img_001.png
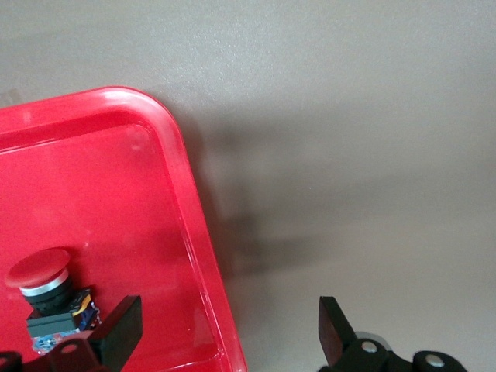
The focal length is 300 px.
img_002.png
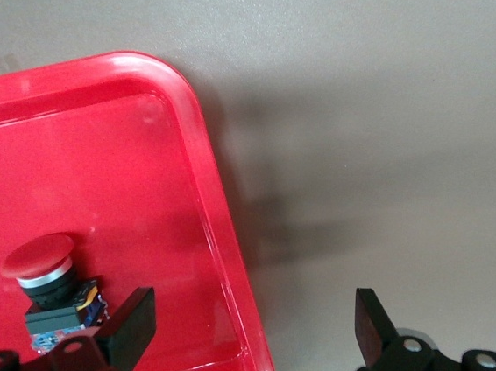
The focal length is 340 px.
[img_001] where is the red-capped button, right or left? left
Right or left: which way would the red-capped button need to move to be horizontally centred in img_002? right
